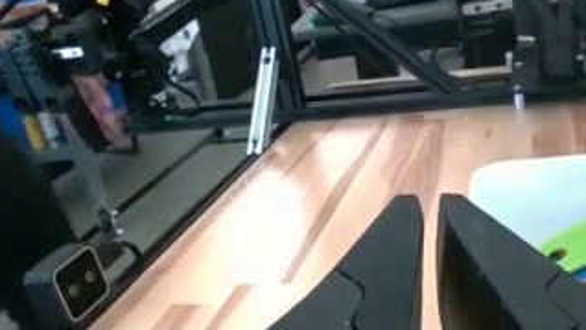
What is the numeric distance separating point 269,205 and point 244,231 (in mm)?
48

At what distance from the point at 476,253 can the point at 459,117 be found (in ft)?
2.17

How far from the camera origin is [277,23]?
2.555 feet

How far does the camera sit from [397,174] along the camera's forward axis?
1.969 ft

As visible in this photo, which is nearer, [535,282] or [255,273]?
[535,282]

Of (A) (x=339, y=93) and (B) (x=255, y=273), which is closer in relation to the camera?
(B) (x=255, y=273)

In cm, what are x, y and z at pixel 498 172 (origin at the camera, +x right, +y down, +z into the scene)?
(13.4, 0.5, 37.3)

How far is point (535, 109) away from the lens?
67.9cm

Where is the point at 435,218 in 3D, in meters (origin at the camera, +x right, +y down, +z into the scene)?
(0.123, 0.046, 0.500)

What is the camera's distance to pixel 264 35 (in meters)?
0.79

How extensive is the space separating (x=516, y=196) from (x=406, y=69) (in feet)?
1.35

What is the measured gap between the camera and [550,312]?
0.201ft

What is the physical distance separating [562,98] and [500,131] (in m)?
0.12

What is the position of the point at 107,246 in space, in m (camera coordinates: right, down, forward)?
(-0.150, 0.066, 0.518)

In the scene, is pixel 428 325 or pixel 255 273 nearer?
pixel 428 325

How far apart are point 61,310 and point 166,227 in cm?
16.3

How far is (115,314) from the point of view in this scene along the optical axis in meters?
0.48

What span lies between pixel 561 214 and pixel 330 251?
0.626 ft

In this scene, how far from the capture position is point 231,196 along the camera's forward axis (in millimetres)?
647

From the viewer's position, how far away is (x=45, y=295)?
1.487 ft

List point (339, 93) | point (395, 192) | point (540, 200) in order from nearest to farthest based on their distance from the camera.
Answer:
point (540, 200)
point (395, 192)
point (339, 93)

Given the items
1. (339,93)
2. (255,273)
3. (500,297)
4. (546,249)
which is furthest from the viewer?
(339,93)

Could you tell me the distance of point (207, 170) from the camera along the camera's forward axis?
0.73m
